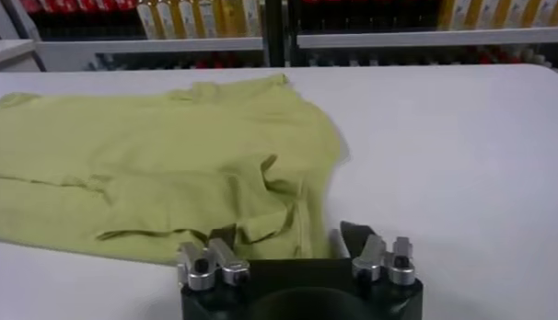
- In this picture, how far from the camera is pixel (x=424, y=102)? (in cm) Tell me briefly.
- Pixel (x=424, y=102) sits about 41 cm away.
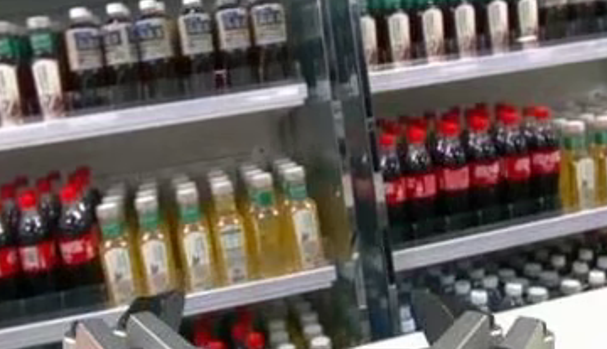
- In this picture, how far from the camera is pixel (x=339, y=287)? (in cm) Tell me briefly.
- Pixel (x=339, y=287) sits about 108 cm away.
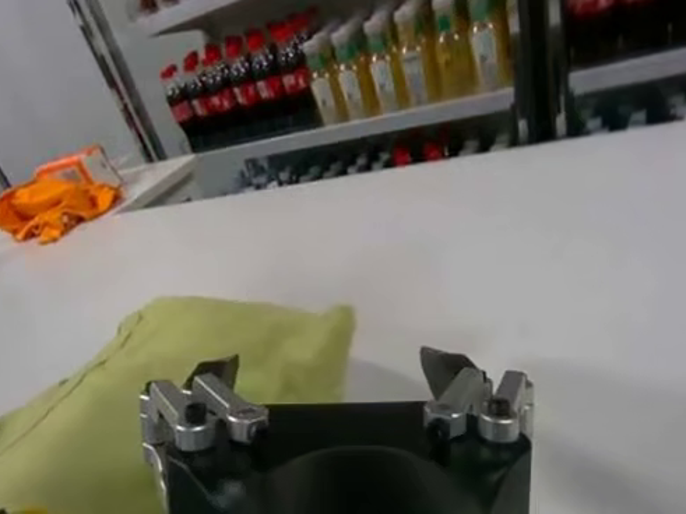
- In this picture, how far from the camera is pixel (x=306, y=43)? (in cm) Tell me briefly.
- Pixel (x=306, y=43) sits about 105 cm away.
